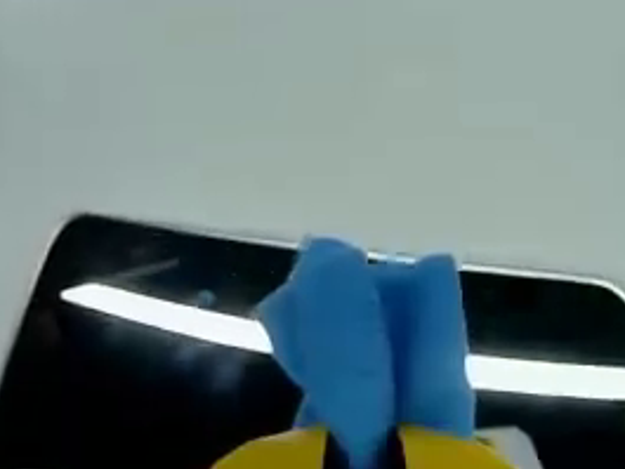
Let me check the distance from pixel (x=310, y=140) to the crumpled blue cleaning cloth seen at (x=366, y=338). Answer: 101 mm
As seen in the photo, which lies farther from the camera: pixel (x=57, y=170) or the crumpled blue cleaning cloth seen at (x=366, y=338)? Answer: Pixel (x=57, y=170), I'd say.
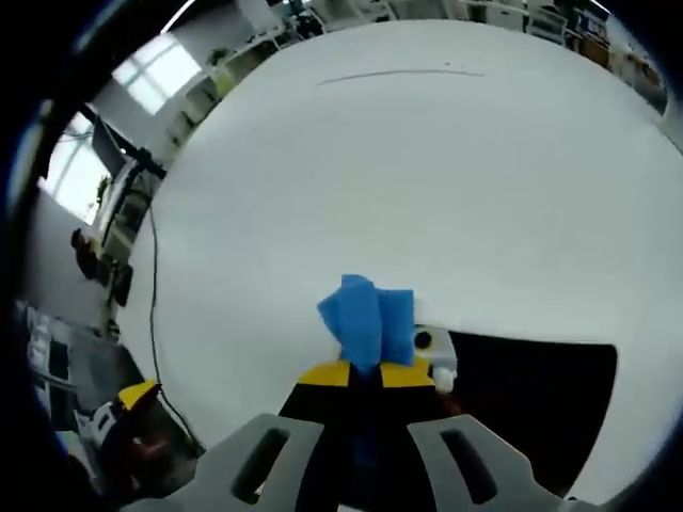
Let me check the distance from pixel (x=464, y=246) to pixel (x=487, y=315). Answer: 52 mm
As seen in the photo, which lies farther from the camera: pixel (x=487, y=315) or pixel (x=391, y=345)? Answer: Pixel (x=487, y=315), I'd say.
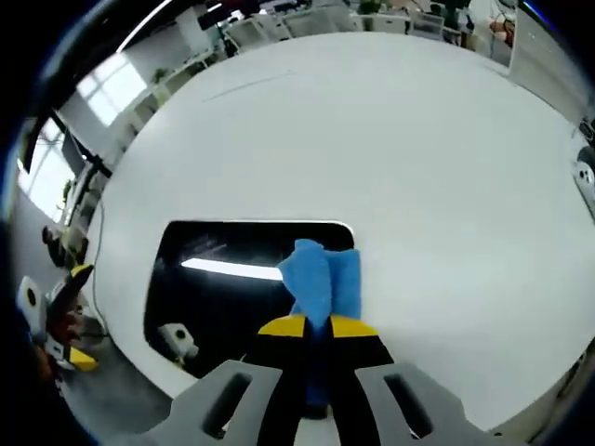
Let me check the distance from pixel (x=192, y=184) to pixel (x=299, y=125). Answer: 165 mm
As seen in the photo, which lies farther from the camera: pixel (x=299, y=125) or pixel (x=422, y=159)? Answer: Pixel (x=299, y=125), I'd say.
